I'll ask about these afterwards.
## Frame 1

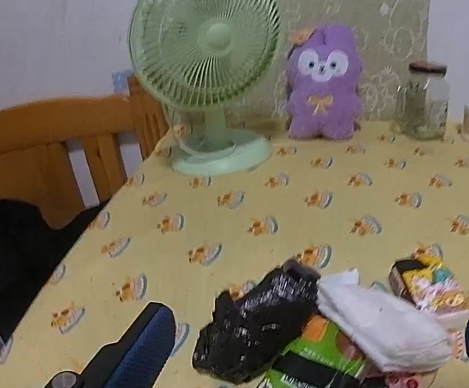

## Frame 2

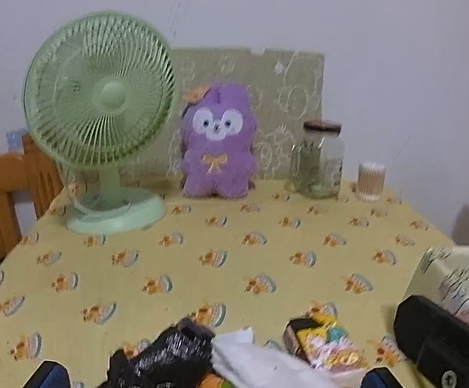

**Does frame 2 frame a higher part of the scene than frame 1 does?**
Yes.

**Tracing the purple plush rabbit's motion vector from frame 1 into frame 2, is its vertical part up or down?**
Down.

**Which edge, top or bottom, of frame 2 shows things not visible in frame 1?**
Top.

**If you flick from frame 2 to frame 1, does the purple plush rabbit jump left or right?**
Right.

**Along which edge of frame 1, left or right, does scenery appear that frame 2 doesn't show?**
Left.

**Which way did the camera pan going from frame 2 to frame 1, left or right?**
Left.

